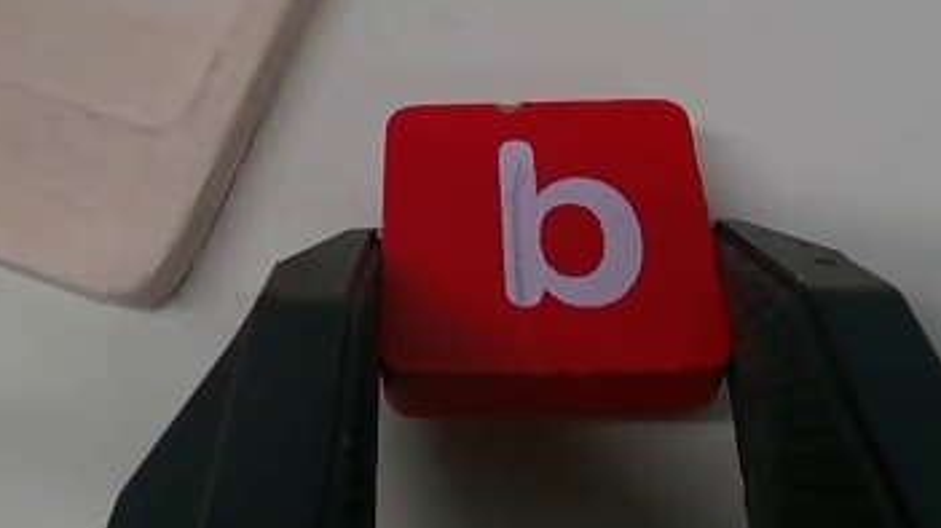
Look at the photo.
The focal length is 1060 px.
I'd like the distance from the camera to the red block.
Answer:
It's 9.6 cm away.
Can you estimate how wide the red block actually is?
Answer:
That'd be about 3.0 cm.
